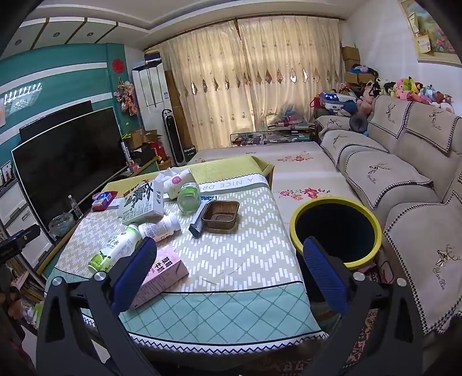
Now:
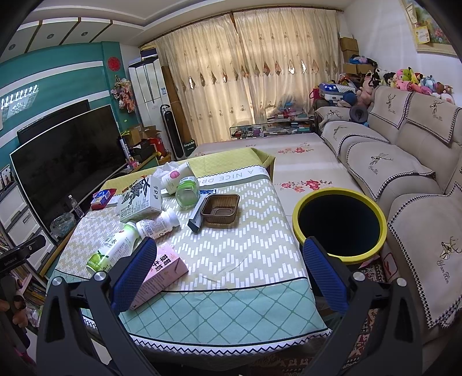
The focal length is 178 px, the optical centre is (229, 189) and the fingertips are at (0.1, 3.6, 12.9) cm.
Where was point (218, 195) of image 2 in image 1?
[219, 201]
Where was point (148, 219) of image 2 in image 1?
[150, 223]
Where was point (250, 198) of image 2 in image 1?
[249, 206]
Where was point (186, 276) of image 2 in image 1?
[186, 278]
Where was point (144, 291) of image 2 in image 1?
[146, 292]
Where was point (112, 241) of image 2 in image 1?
[115, 243]
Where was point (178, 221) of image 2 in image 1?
[179, 225]
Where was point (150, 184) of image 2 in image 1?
[153, 189]
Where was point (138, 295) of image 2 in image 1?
[139, 295]
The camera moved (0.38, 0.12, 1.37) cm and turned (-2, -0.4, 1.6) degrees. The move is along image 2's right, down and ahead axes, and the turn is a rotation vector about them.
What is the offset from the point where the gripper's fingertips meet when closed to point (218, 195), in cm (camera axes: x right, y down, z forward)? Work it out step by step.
Same point in image 1: (219, 201)
Lens distortion: small
Corrected for the turn = (219, 201) rotated by (2, 0.4, -1.6) degrees = (221, 195)
Parallax in x = 221 − 218 = 3 px, too small to triangulate
Estimated depth ≈ 36.9 cm
Right of the camera = (x − centre x) × depth / focal length = (218 − 229) × 36.9 / 178 = -2.3 cm
Down from the camera = (y − centre y) × depth / focal length = (195 − 189) × 36.9 / 178 = 1.2 cm
From the fingertips = (right, down, depth) − fingertips = (-2.3, 1.2, 36.9) − (0.1, 3.6, 12.9) = (-2.4, -2.4, 24.0) cm
Between the fingers? no
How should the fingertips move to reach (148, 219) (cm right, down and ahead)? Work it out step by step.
Same point in image 1: (150, 223)
Lens distortion: small
Corrected for the turn = (150, 223) rotated by (2, 0.4, -1.6) degrees = (153, 219)
Parallax in x = 153 − 148 = 5 px, too small to triangulate
Estimated depth ≈ 31.5 cm
Right of the camera ≈ -15.5 cm
Down from the camera ≈ 5.8 cm
From the fingertips = (right, down, depth) − fingertips = (-15.5, 5.8, 31.5) − (0.1, 3.6, 12.9) = (-15.6, 2.2, 18.6) cm
Between the fingers? no
